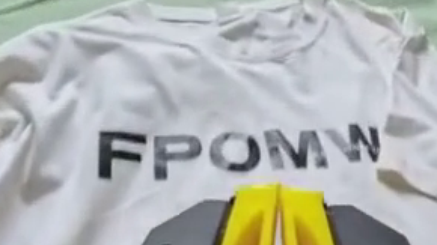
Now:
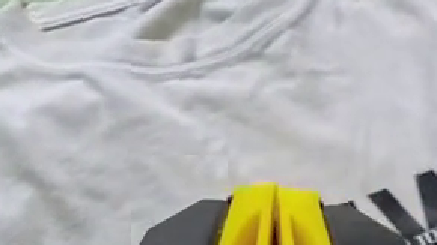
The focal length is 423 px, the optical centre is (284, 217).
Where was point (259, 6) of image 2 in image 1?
[285, 38]
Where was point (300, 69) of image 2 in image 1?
[300, 72]
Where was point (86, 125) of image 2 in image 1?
[187, 68]
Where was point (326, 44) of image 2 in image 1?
[315, 64]
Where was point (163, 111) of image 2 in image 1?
[228, 72]
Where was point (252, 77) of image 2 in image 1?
[275, 70]
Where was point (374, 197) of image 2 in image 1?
[326, 131]
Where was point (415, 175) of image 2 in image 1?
[348, 127]
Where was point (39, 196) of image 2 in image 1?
[156, 93]
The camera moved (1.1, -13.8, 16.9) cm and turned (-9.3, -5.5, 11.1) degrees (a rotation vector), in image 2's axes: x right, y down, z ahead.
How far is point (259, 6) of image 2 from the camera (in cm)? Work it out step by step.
Match in image 1: (285, 38)
Lens distortion: too large to triangulate
Estimated depth ≈ 23.1 cm
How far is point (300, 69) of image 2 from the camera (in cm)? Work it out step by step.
Match in image 1: (300, 72)
Lens distortion: too large to triangulate
Estimated depth ≈ 21.5 cm
